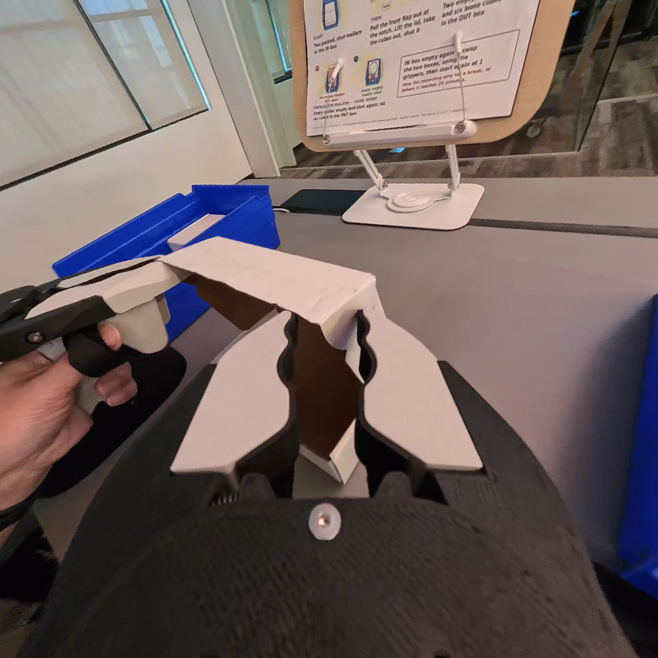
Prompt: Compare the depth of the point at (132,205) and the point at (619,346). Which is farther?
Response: the point at (132,205)

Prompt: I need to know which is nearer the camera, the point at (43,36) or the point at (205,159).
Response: the point at (43,36)

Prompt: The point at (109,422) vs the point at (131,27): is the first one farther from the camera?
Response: nope

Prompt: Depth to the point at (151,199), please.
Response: about 8.6 ft

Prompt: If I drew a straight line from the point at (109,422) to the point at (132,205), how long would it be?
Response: about 9.7 ft

